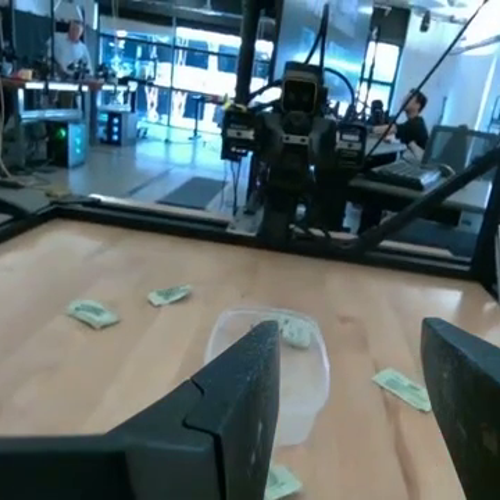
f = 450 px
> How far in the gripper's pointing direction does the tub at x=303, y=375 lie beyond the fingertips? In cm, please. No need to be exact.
26 centimeters
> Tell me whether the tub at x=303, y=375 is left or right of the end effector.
left
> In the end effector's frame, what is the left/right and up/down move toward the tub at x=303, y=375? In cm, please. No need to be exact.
left: 1 centimeter, down: 20 centimeters
